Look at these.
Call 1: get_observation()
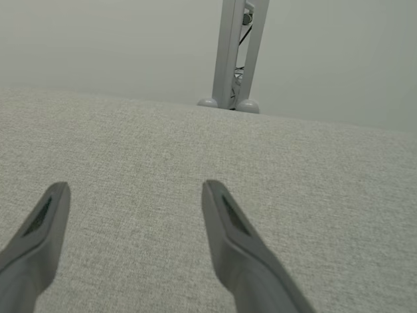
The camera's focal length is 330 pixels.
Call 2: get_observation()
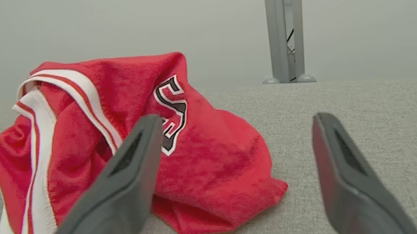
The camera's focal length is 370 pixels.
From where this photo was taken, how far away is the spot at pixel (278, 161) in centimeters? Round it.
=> 30 cm
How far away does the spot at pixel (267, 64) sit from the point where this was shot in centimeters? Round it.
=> 74 cm
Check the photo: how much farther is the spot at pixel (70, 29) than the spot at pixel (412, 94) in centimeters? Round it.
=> 42 cm
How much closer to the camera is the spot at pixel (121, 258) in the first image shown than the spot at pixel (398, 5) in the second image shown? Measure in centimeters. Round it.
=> 47 cm
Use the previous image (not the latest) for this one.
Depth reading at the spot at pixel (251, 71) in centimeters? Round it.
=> 60 cm
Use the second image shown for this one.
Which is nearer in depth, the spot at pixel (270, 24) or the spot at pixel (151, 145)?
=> the spot at pixel (151, 145)
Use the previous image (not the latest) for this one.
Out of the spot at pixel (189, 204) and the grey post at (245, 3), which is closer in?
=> the spot at pixel (189, 204)
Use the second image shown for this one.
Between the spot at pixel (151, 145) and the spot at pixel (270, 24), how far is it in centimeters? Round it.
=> 64 cm
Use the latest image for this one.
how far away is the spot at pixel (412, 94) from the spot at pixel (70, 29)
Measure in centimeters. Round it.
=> 68 cm
